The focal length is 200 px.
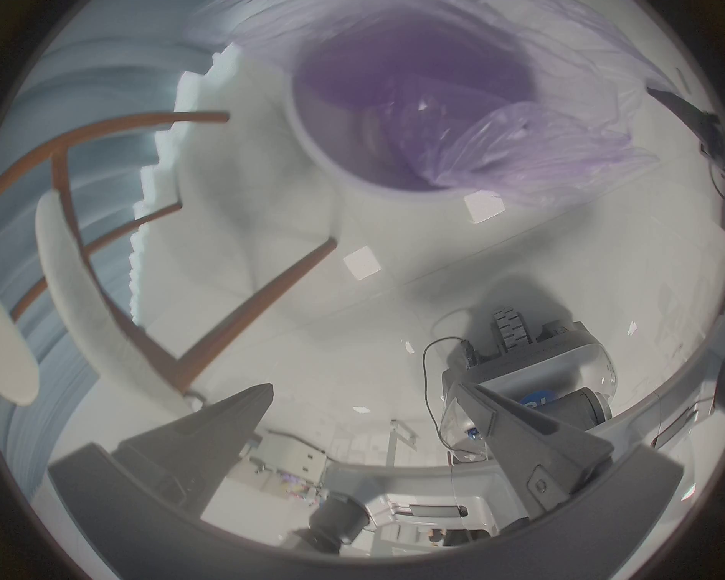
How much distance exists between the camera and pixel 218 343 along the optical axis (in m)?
0.19

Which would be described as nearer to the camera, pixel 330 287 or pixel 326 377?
pixel 330 287

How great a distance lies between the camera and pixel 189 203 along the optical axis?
1.525 feet

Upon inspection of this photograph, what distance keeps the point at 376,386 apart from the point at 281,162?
0.78 metres

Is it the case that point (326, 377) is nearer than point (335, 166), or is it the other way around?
point (335, 166)

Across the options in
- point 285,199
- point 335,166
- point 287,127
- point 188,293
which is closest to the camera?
point 335,166

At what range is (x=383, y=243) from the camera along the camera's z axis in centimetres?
42.5

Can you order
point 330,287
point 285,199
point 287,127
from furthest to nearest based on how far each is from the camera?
1. point 330,287
2. point 285,199
3. point 287,127

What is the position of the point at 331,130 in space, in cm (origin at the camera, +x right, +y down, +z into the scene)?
(-3.3, -17.5, 17.9)

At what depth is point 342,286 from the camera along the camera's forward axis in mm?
512

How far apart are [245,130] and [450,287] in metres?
0.60

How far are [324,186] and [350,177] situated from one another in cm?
26.1

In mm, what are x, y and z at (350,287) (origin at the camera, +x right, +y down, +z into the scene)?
(-32, -8, 508)

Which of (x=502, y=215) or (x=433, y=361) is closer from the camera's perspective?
(x=502, y=215)

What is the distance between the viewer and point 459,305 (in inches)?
18.18

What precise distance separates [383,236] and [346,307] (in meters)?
0.23

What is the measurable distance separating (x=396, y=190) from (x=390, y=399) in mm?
811

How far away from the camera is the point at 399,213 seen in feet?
1.26

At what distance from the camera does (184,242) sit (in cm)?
55.5

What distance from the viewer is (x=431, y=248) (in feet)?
1.33

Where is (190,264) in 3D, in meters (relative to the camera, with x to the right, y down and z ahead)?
(-0.662, -0.097, 0.611)

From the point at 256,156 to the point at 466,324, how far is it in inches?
26.29

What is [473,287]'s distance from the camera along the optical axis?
1.406 ft
